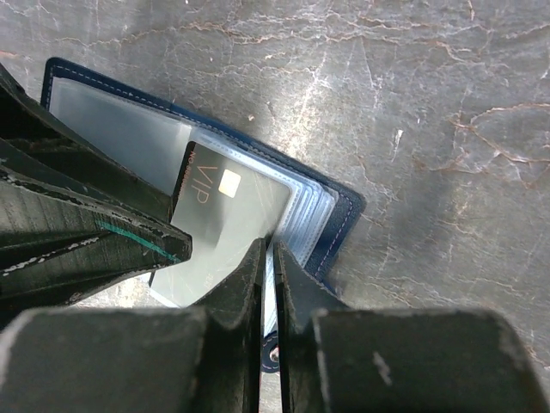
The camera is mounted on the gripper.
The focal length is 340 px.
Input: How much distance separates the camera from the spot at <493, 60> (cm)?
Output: 11.7
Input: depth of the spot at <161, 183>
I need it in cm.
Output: 16.7
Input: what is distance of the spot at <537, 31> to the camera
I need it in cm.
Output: 11.1
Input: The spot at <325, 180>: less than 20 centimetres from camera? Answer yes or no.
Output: yes
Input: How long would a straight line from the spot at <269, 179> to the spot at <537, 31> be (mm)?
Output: 107
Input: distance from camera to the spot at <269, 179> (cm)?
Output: 14.9
